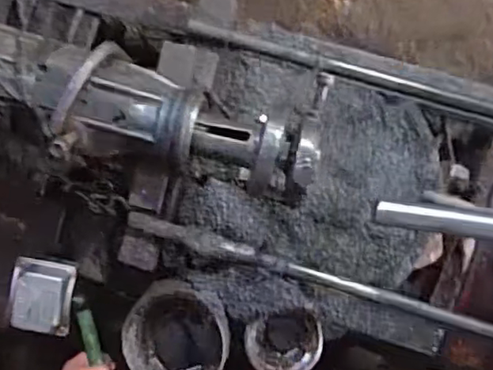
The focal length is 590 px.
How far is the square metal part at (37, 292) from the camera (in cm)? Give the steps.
Opposite edges: (47, 260), (37, 334)
Physical span ≈ 8.8 cm
Span in the image = √((47 - 37)² + (334 - 260)²) = 75 px
Depth = focal length × physical span / span in the image = 590 × 8.8 / 75 = 69.2 cm
